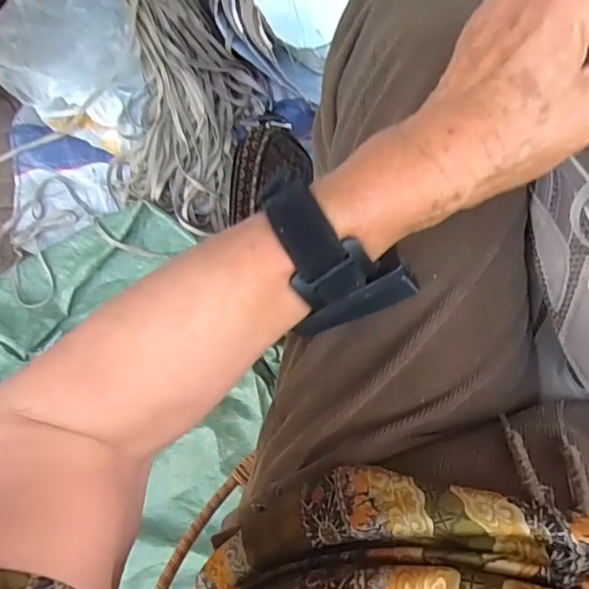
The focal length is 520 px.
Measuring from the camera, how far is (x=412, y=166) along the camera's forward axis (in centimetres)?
21.5

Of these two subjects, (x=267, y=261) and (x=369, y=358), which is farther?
(x=369, y=358)

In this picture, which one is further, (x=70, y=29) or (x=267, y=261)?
(x=70, y=29)

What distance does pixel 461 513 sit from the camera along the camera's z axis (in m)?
0.22

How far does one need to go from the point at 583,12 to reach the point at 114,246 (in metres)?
0.69

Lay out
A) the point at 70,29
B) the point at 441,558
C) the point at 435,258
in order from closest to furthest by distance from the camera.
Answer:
the point at 441,558 → the point at 435,258 → the point at 70,29

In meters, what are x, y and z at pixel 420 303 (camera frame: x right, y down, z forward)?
(0.072, 0.006, 0.290)

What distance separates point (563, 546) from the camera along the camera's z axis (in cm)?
20.0

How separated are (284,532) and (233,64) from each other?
68.6 centimetres

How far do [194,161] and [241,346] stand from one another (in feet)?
1.92

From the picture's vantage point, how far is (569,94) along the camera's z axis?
0.21m

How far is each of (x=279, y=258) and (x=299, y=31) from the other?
45.0cm

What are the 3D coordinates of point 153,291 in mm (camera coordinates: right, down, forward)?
(-60, 0, 227)

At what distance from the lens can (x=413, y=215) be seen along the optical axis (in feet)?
0.73

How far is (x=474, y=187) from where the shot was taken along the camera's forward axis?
0.22 metres

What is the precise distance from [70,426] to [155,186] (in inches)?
23.85

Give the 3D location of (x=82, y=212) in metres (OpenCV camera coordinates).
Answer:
(-0.321, -0.121, 0.826)

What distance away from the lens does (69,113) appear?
799 millimetres

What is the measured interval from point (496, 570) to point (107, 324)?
0.644 feet

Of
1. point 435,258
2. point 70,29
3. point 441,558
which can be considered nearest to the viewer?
point 441,558

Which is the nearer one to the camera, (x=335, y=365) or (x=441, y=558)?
(x=441, y=558)

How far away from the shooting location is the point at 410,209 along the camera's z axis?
0.720 ft

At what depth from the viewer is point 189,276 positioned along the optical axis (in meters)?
0.23
